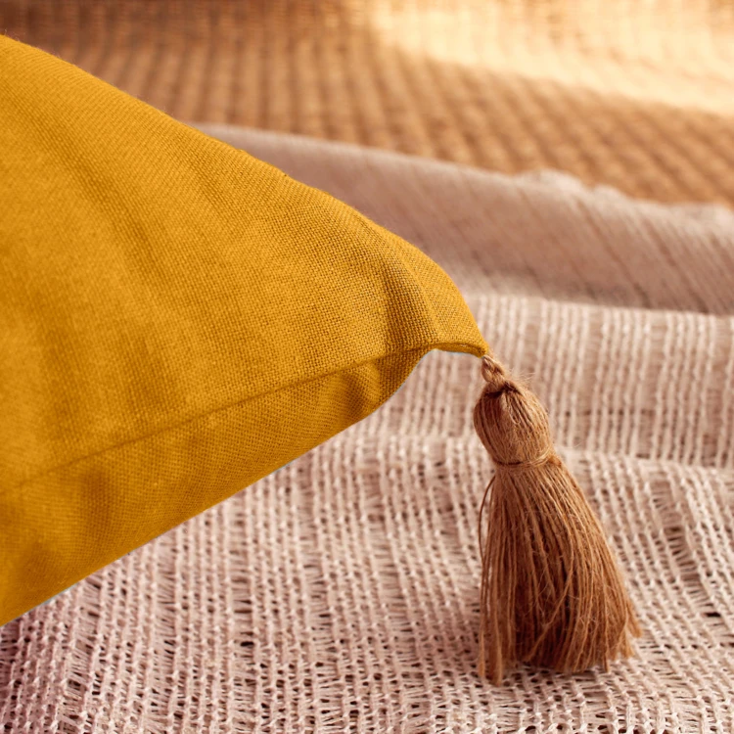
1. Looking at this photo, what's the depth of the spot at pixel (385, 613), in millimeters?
374 mm
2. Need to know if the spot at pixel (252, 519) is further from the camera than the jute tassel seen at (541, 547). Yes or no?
yes
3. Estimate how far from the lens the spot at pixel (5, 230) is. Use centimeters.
27.6 cm
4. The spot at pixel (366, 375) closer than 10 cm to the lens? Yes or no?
no
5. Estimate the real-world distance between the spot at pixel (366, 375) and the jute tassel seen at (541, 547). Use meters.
0.069 m
